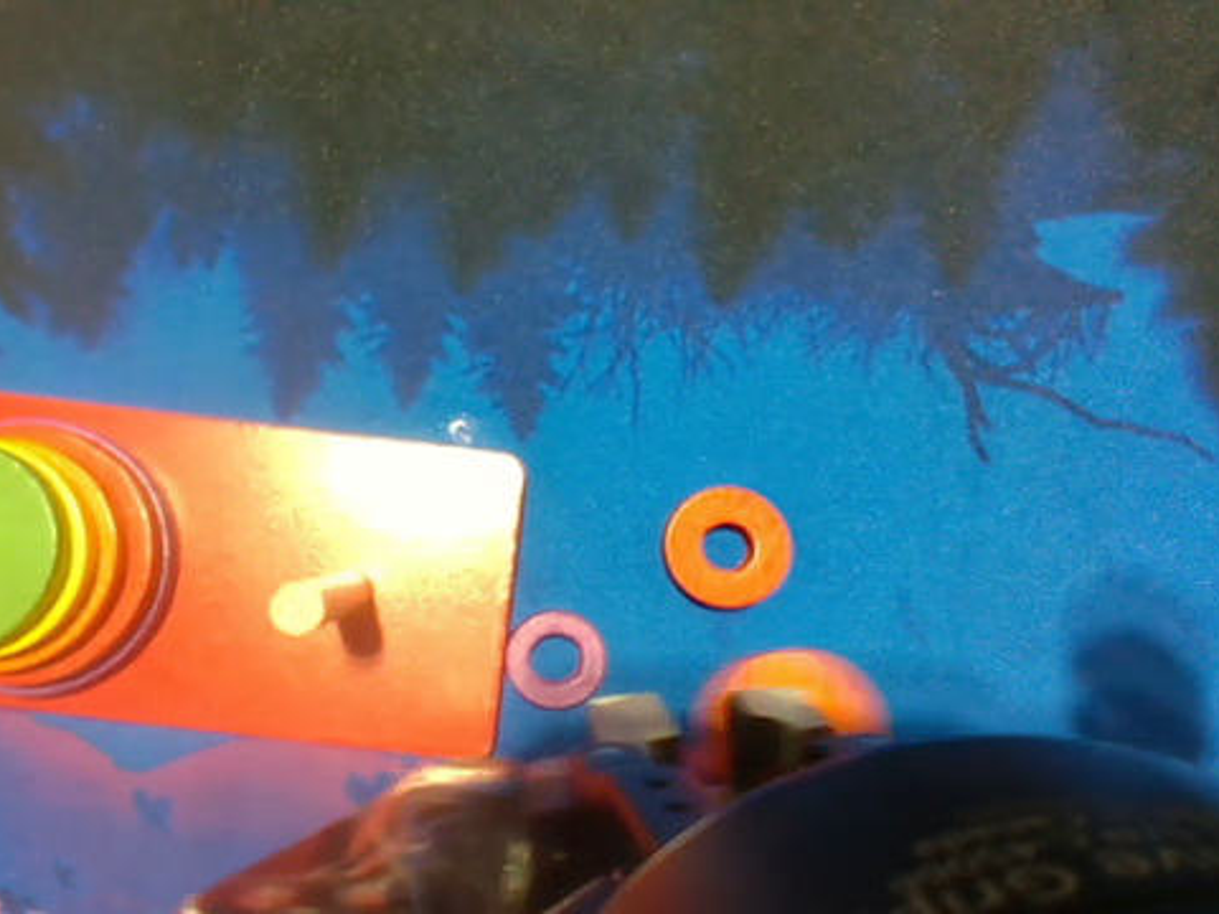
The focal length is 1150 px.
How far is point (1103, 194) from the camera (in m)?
0.237
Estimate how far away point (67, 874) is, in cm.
22.4
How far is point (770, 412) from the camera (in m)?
0.232
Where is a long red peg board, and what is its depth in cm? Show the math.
Location: (298, 503)
Opposite edges: (63, 712), (100, 407)
Size in the image = √((100 - 63)² + (712 - 407)²) = 307 px
True size ≈ 6.0 cm
Distance from the camera = focal length · true size / size in the image = 1150 · 6.0 / 307 = 22.5 cm
